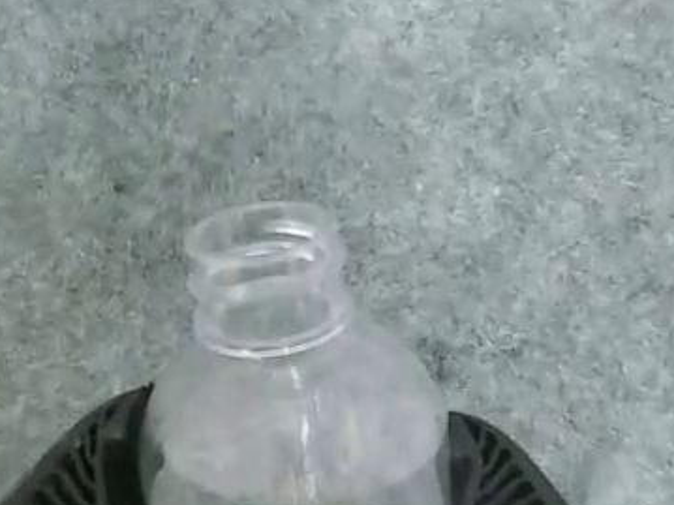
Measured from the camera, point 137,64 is 20 cm away.
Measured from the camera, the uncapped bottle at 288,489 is 12 cm away.
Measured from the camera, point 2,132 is 19 cm away.
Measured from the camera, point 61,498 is 11 cm away.
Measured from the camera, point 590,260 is 20 cm away.
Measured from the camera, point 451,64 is 21 cm away.
